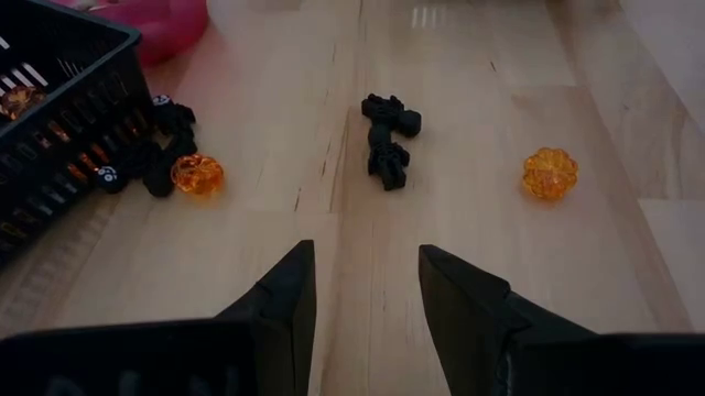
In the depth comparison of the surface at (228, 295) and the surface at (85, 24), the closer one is the surface at (228, 295).
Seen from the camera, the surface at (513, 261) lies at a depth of 14.9 centimetres.
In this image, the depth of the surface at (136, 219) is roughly 17.1 centimetres.
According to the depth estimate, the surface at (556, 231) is 15.6 centimetres from the camera.
